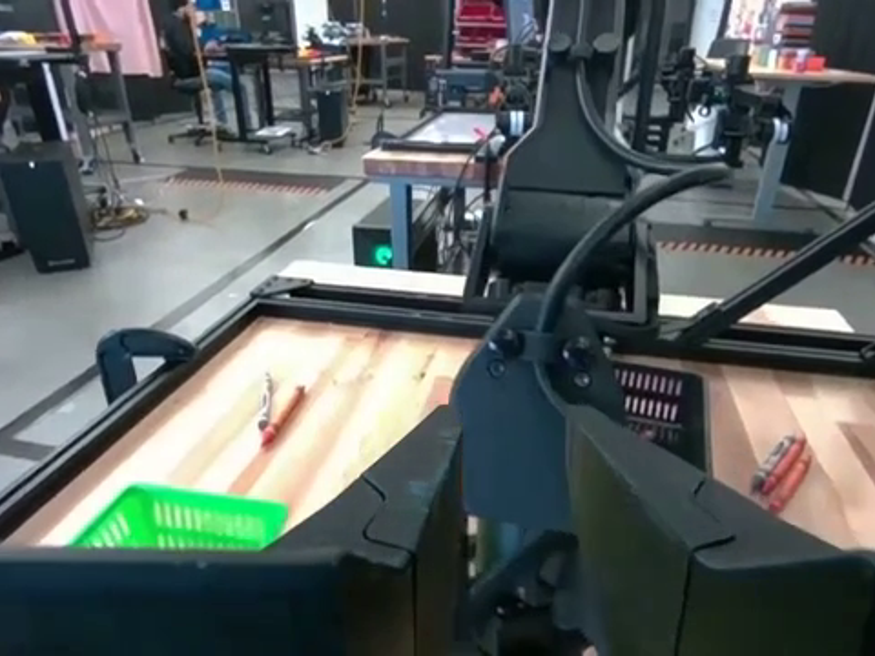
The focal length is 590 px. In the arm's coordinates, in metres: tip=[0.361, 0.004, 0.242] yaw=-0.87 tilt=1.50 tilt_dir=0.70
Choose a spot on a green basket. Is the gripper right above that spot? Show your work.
Green basket: pixel (161, 518)
Going straight down, the gripper lands: below the picture
Gap right in the picture ≈ -0.205 m
Gap up in the picture ≈ 0.202 m
Picture right, in the arm's axes = (cos(yaw), sin(yaw)) = (cos(-0.87), sin(-0.87)) = (0.645, -0.764)
Picture up, in the arm's axes = (-sin(yaw), cos(yaw)) = (0.764, 0.645)
Move = gap right * picture right + gap up * picture up = -0.205 * (0.645, -0.764) + 0.202 * (0.764, 0.645) = (0.022, 0.287) m
Goal = tip + move = (0.361, 0.004) + (0.022, 0.287) = (0.383, 0.291) m
Length of the move = sqrt(0.022^2 + 0.287^2) = 0.288 m
Lined up (within 0.02 m)? 0.288 >= 0.02, so no
